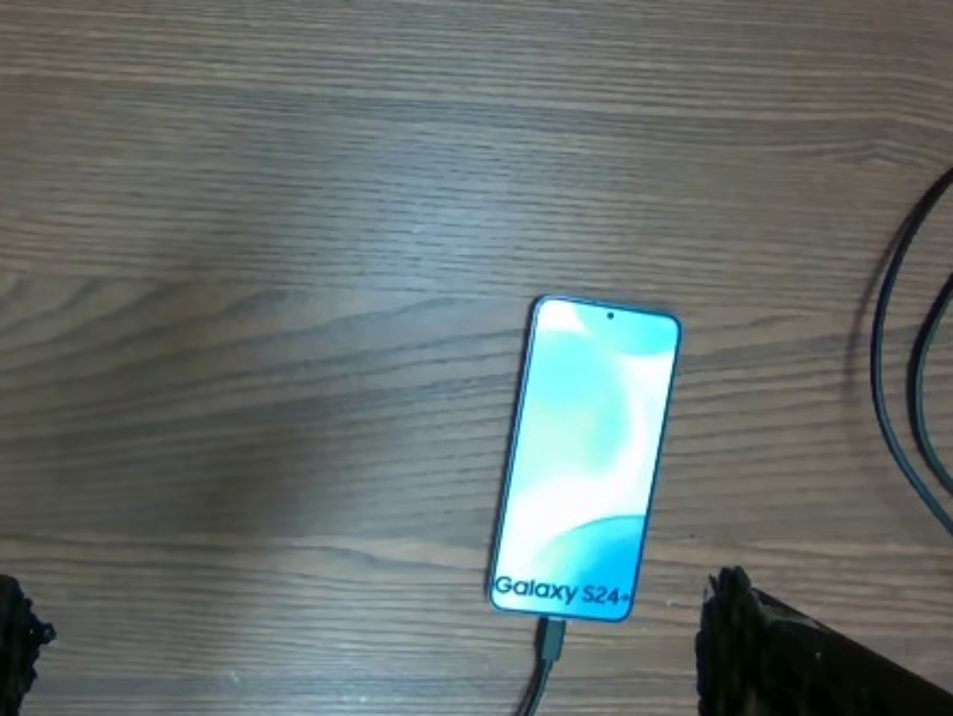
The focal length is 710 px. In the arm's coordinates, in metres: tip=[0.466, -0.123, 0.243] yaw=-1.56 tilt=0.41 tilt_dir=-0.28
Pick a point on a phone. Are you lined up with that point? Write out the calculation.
Phone: at (603, 347)
Where the gripper would land: (310, 401)
Offset right in the image ≈ 0.140 m
Offset up in the image ≈ 0.027 m
Image right, in the arm's axes = (cos(yaw), sin(yaw)) = (cos(-1.56), sin(-1.56)) = (0.011, -1.000)
Image up, in the arm's axes = (-sin(yaw), cos(yaw)) = (1.000, 0.011)
Move = offset right · image right + offset up · image up = 0.140 · (0.011, -1.000) + 0.027 · (1.000, 0.011) = (0.029, -0.140) m
Target = tip + move = (0.466, -0.123) + (0.029, -0.140) = (0.495, -0.263) m
Length of the move = √(0.029² + (-0.140)²) = 0.143 m
Lined up (within 0.02 m)? 0.143 ≥ 0.02, so no
